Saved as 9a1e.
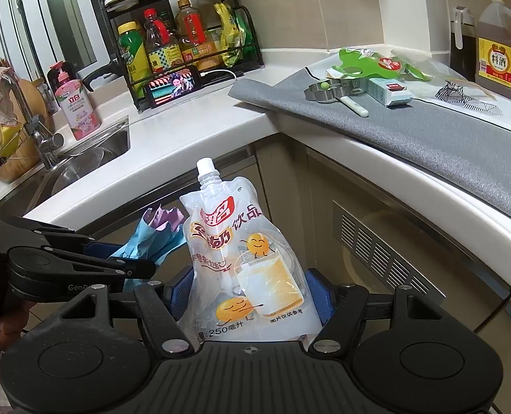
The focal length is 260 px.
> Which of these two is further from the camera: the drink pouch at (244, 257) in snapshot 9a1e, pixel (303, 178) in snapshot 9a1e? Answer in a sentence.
From the camera's viewpoint, the farther of the drink pouch at (244, 257) in snapshot 9a1e and pixel (303, 178) in snapshot 9a1e is pixel (303, 178) in snapshot 9a1e.
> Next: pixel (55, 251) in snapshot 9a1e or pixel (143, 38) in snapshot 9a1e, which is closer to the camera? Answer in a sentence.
When pixel (55, 251) in snapshot 9a1e and pixel (143, 38) in snapshot 9a1e are compared by distance to the camera, the closer is pixel (55, 251) in snapshot 9a1e.
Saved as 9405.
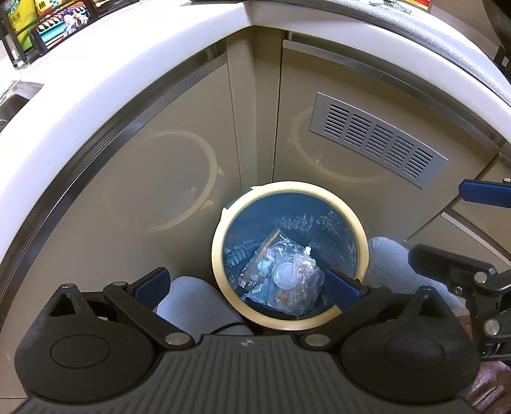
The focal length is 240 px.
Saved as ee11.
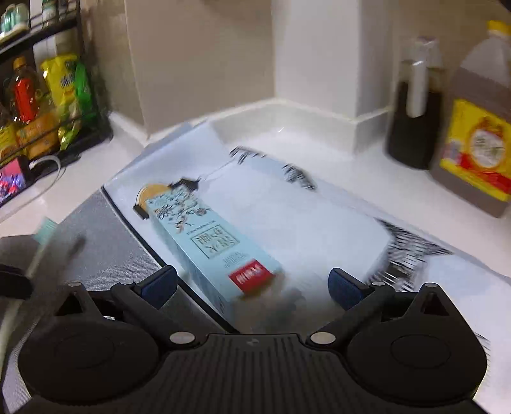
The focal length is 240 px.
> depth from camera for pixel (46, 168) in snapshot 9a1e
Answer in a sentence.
In camera coordinates, pixel (46, 168) in snapshot 9a1e has a depth of 61 cm.
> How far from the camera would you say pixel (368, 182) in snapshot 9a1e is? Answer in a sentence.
Relative to the camera, pixel (368, 182) in snapshot 9a1e sits at a depth of 29 cm.
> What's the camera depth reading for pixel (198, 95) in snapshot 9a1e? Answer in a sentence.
The scene depth at pixel (198, 95) in snapshot 9a1e is 59 cm.
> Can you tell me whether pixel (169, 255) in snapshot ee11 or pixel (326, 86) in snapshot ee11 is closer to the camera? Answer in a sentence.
For pixel (169, 255) in snapshot ee11 versus pixel (326, 86) in snapshot ee11, closer to the camera is pixel (169, 255) in snapshot ee11.
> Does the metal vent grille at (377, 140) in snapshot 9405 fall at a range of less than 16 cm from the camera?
no
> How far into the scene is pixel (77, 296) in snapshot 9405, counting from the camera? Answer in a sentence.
Pixel (77, 296) in snapshot 9405 lies at roughly 7 cm from the camera.
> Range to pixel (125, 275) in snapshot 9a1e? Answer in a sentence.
Relative to the camera, pixel (125, 275) in snapshot 9a1e sits at a depth of 16 cm.
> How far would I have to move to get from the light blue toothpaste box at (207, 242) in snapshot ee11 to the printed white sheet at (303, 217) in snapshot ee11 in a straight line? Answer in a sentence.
Between the light blue toothpaste box at (207, 242) in snapshot ee11 and the printed white sheet at (303, 217) in snapshot ee11, the distance is 9 cm.
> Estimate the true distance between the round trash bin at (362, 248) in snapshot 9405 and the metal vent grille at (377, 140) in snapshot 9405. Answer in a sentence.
A straight line from the round trash bin at (362, 248) in snapshot 9405 to the metal vent grille at (377, 140) in snapshot 9405 would be 20 cm long.
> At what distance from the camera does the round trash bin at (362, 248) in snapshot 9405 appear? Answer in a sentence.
Relative to the camera, the round trash bin at (362, 248) in snapshot 9405 sits at a depth of 40 cm.
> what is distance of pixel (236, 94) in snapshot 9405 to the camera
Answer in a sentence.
Seen from the camera, pixel (236, 94) in snapshot 9405 lies at a depth of 33 cm.
